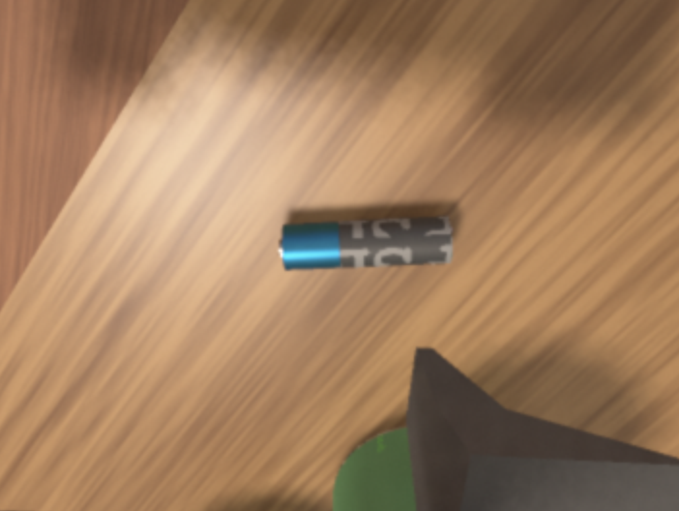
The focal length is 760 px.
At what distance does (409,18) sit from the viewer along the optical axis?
0.677 feet

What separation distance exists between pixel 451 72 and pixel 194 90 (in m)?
0.07

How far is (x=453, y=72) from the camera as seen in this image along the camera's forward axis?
0.21m

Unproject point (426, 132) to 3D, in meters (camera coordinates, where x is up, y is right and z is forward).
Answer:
(0.036, 0.025, 0.221)

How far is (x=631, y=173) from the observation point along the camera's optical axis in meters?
0.23

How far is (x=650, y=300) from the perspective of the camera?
0.809 feet

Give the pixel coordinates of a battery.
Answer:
(366, 242)

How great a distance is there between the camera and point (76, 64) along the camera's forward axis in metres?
0.21

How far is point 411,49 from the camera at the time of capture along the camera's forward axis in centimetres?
21.0

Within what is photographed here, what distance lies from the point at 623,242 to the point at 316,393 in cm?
11.1

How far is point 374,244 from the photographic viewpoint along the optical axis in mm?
223

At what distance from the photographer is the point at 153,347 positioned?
0.26 meters

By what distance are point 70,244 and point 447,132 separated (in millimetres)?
124

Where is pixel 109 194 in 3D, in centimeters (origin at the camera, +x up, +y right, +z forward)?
(1.9, -7.2, 23.1)
